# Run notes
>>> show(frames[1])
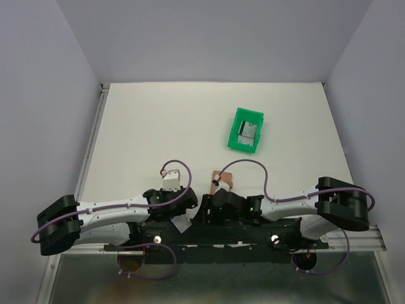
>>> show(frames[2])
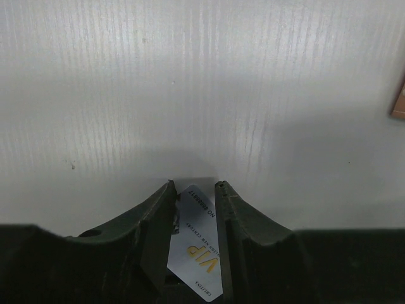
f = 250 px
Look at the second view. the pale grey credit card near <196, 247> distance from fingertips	4.7 cm
